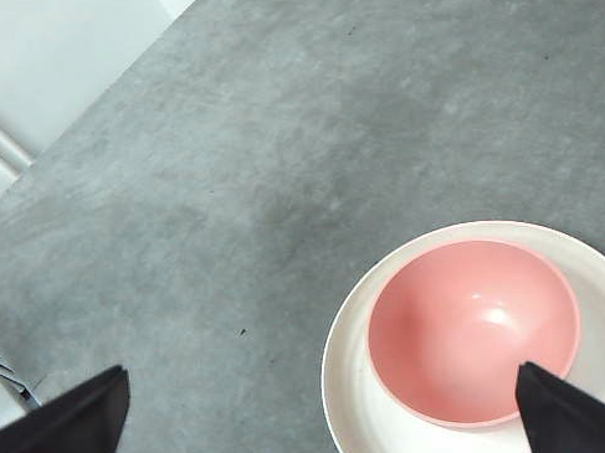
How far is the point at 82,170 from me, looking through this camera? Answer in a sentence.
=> The depth is 0.726 m.
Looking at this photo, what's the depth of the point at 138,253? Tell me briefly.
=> 0.577 m or so.
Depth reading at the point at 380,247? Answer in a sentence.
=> The camera is 0.448 m from the point at 380,247.
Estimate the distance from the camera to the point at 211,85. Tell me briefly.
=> Estimated at 0.716 m.
